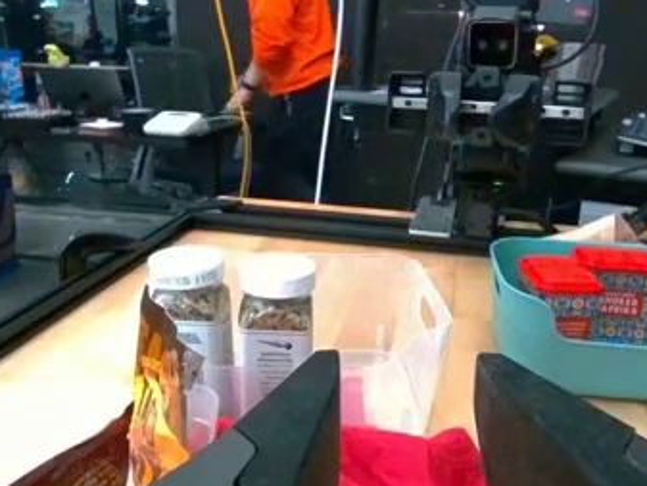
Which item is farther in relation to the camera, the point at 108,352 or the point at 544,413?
the point at 108,352

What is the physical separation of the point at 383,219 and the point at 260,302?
19.55 inches

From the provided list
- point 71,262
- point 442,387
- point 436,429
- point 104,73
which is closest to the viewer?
point 436,429

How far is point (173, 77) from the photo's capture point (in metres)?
2.858

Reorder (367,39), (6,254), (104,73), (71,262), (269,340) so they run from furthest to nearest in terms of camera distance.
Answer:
(6,254)
(104,73)
(367,39)
(71,262)
(269,340)

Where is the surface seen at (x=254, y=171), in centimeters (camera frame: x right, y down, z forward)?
(-30.0, -30.8, 274.7)

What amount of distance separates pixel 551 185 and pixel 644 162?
0.161 meters

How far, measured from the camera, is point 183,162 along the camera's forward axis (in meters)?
3.100

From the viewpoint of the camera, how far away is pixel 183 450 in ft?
0.844

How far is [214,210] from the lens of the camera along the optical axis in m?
0.855

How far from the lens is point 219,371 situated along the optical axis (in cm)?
37.1

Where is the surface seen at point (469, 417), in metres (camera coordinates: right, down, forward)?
(0.101, 0.120, 0.421)

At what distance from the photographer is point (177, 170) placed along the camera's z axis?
3.246m

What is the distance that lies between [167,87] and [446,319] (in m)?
2.728

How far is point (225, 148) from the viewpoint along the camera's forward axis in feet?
9.035

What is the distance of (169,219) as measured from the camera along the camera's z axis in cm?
79.0

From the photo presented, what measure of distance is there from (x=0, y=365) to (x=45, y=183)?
3.896 meters

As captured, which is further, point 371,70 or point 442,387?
point 371,70

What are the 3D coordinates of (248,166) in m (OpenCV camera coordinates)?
(-0.321, -0.328, 2.706)

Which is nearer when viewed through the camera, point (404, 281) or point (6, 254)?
point (404, 281)

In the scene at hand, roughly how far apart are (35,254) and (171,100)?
123.1 centimetres

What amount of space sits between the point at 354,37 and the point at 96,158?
305.6 centimetres

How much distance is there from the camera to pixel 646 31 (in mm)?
2475
